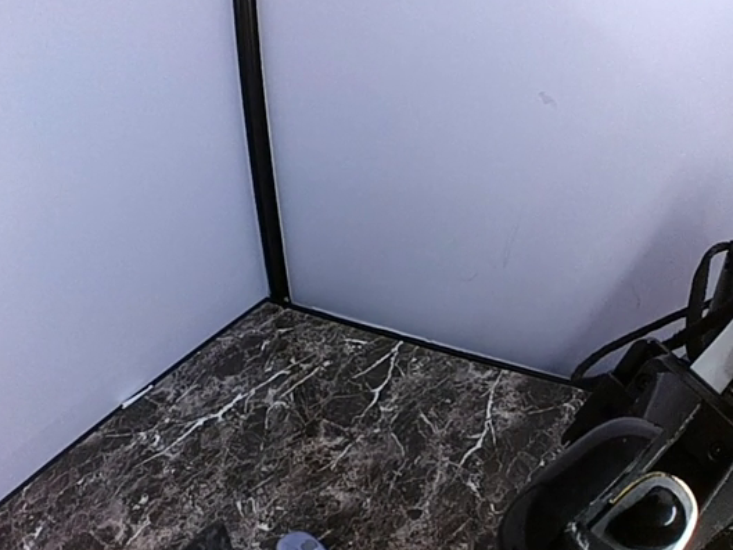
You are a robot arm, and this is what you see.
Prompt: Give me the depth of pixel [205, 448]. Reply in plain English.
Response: Looking through the camera, pixel [205, 448] is about 58 centimeters away.

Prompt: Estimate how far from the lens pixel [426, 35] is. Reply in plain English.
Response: Seen from the camera, pixel [426, 35] lies at a depth of 61 centimeters.

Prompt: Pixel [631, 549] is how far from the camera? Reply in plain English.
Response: The picture puts pixel [631, 549] at a depth of 9 centimeters.

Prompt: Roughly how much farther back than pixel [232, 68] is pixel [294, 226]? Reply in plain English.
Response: Relative to the camera, pixel [294, 226] is deeper than pixel [232, 68] by 15 centimeters.

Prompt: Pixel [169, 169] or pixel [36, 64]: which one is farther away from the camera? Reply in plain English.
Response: Given pixel [169, 169] and pixel [36, 64], the farther one from the lens is pixel [169, 169].

